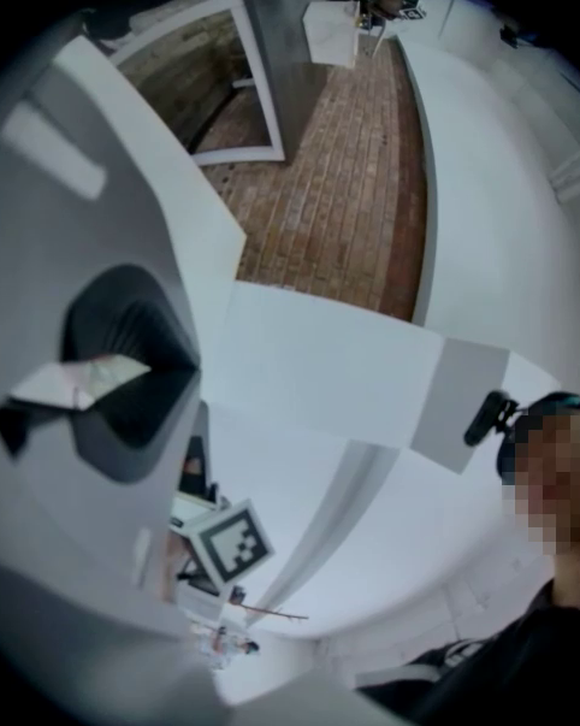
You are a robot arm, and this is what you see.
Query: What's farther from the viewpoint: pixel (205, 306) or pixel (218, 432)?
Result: pixel (218, 432)
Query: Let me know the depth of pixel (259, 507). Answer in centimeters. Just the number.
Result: 85.2
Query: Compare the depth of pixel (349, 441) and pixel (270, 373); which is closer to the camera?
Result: pixel (270, 373)
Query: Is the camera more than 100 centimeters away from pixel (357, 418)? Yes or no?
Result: No.
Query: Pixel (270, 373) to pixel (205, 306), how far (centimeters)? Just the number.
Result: 27.1
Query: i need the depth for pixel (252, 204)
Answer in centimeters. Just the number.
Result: 67.4
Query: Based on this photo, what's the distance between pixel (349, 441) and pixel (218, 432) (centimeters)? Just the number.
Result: 61.6
